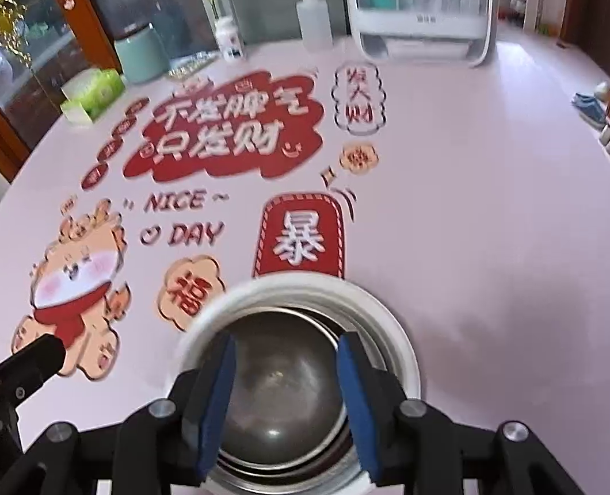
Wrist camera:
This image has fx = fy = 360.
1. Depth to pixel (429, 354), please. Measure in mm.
298 millimetres
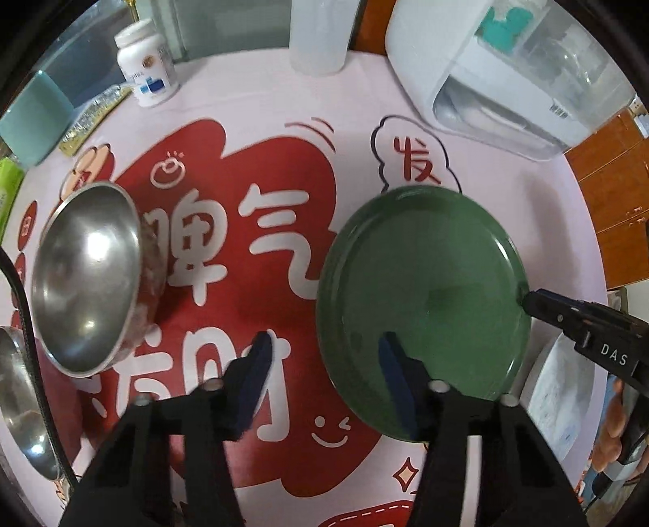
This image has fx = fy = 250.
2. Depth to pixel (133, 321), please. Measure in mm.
90 millimetres
